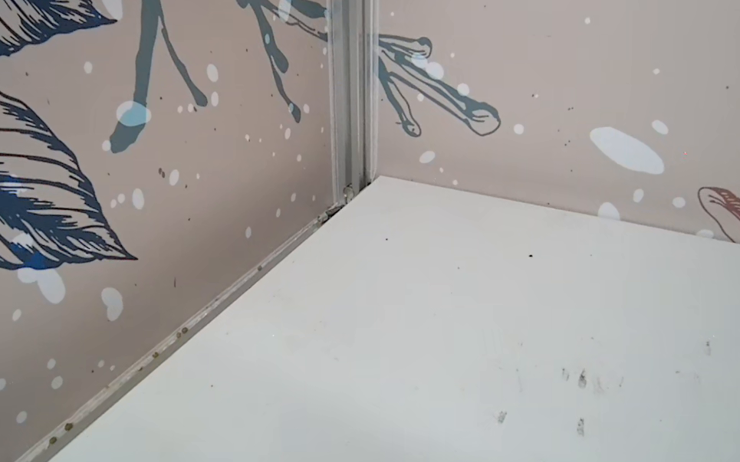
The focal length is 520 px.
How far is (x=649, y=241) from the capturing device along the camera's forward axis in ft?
1.579

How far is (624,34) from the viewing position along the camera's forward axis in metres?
0.494

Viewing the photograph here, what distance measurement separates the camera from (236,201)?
47.4 centimetres

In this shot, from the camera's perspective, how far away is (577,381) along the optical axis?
33.8 cm

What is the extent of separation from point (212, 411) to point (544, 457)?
0.599 ft

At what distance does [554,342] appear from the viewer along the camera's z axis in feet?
1.207

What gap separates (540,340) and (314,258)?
183mm

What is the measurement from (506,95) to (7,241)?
1.522 ft

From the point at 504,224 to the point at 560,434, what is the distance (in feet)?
0.748

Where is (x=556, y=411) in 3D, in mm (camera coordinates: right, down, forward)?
(101, 94, 318)

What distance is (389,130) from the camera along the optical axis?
617mm

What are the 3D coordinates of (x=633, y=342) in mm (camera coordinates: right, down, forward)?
(164, 66, 371)

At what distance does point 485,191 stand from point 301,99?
0.731 ft

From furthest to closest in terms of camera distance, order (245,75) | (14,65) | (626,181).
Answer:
(626,181) → (245,75) → (14,65)

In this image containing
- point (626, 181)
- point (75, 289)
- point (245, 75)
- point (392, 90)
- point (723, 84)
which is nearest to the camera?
point (75, 289)

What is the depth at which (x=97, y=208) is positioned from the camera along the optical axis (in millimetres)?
338

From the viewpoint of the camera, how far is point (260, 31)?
460 mm

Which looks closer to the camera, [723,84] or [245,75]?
[245,75]

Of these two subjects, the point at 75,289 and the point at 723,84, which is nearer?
the point at 75,289

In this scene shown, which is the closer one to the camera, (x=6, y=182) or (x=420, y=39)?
(x=6, y=182)

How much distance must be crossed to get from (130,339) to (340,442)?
0.656ft

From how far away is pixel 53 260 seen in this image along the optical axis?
31.5 cm

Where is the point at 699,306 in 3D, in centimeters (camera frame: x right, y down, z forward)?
(22.1, 4.8, 40.5)
